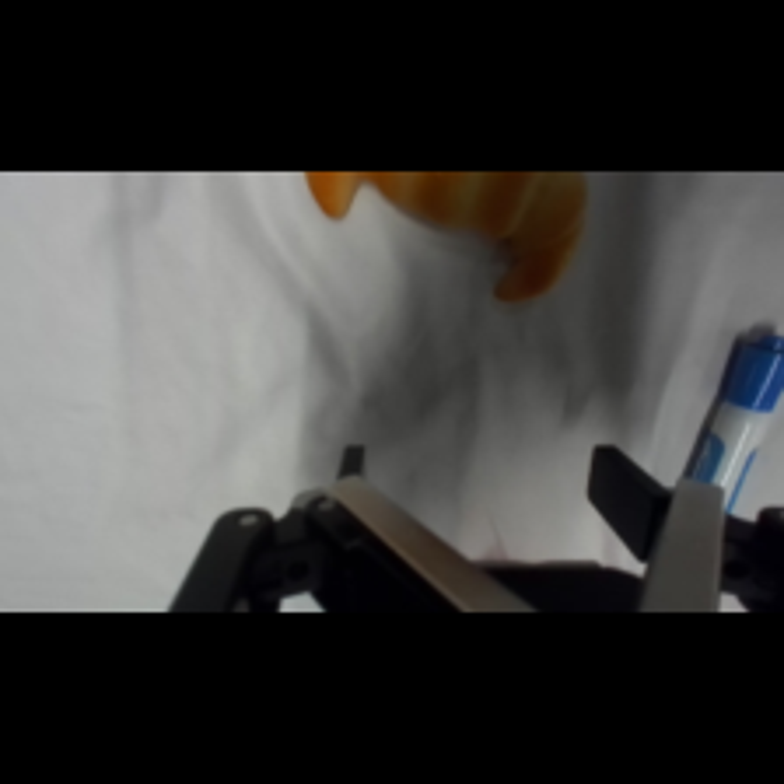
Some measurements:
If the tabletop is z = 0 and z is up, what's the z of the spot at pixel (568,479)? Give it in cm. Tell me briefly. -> The spot at pixel (568,479) is 0.0 cm above the tabletop.
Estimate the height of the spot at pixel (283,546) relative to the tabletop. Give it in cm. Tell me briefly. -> The spot at pixel (283,546) is 10.5 cm above the tabletop.
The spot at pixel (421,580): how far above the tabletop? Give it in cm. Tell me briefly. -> Relative to the tabletop, the height of the spot at pixel (421,580) is 12.2 cm.
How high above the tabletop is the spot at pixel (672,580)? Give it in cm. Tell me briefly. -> Measured up from the tabletop, the spot at pixel (672,580) is at 12.2 cm.
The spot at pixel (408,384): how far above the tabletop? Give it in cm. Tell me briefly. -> Measured up from the tabletop, the spot at pixel (408,384) is at 0.0 cm.
